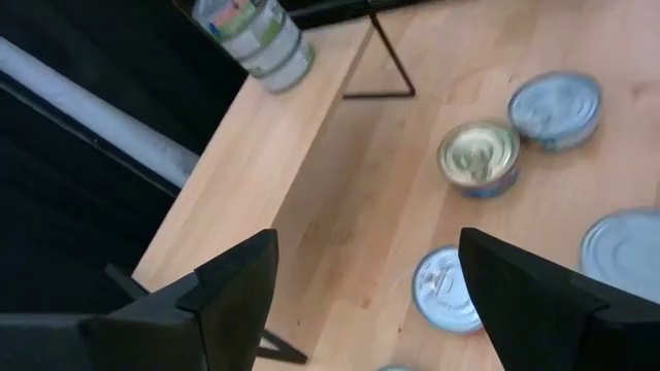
Find the real distance, not the image one, between the spot at pixel (540, 22) and the spot at pixel (154, 231).
Options: 561 centimeters | 132 centimeters | 272 centimeters | 1156 centimeters

132 centimeters

Find the real distance, not the image one, between the spot at pixel (119, 231) and the spot at pixel (57, 241).
Options: 34 centimeters | 9 centimeters | 66 centimeters | 18 centimeters

18 centimeters

Find the real distance, not the image one, between the spot at pixel (389, 218) and the spot at pixel (517, 325).
Options: 15 centimeters | 23 centimeters | 9 centimeters | 36 centimeters

36 centimeters

What distance separates the spot at pixel (389, 218) from the camera?
Options: 44 centimeters | 95 centimeters

44 centimeters

